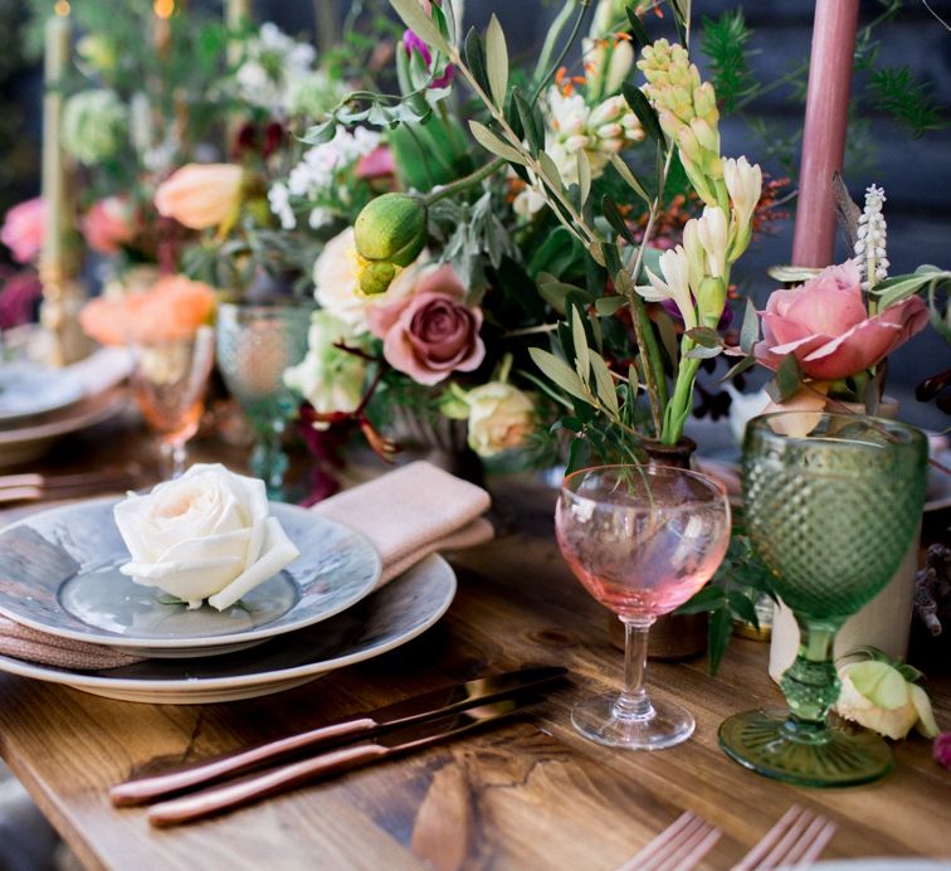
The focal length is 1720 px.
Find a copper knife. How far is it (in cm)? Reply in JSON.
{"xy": [336, 734], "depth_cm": 77.3}
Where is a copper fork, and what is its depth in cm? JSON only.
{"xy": [790, 841], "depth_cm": 71.4}
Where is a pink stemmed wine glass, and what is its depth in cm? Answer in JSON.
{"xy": [640, 577], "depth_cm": 77.2}
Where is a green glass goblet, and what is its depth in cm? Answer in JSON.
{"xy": [823, 573], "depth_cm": 74.5}
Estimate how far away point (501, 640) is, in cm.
91.0
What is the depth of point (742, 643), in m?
0.91
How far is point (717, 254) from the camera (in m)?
0.79
